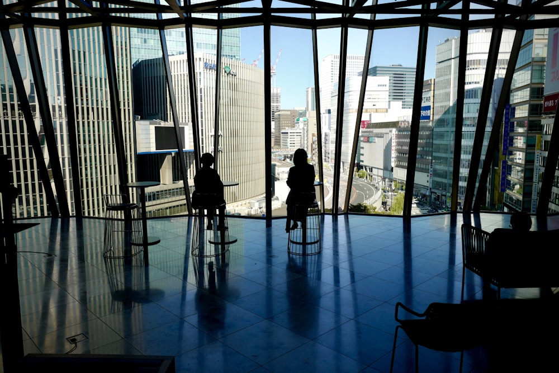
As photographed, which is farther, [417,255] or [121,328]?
[417,255]

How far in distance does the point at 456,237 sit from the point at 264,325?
4.83 metres

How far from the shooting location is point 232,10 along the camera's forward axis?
7996 mm

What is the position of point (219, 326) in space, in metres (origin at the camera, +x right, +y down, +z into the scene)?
(-0.58, 1.36, 3.83)

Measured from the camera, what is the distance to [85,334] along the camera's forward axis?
12.2ft

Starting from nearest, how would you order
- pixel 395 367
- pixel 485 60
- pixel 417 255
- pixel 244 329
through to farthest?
pixel 395 367
pixel 244 329
pixel 417 255
pixel 485 60

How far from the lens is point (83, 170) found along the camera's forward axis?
29.9 feet

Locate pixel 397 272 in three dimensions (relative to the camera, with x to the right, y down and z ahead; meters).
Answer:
(1.60, 1.16, 5.36)

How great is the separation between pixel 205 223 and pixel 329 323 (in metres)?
5.27

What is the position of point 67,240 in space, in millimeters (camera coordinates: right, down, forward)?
(-3907, 1001, 7320)

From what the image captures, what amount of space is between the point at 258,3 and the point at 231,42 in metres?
1.04

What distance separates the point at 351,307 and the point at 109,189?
7143 millimetres

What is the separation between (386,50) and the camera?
8.34 metres

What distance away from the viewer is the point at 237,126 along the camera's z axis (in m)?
9.32

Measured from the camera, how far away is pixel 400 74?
8.41 m

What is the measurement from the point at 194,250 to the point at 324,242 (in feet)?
7.30

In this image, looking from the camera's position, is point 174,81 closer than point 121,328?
No

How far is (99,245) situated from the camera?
6.95 m

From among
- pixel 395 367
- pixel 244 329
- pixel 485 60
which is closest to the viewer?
pixel 395 367

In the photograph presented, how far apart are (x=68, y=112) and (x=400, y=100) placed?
7.24 m

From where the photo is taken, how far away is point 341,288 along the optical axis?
482 cm

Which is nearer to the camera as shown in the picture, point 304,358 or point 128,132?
point 304,358

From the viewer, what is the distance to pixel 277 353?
334cm
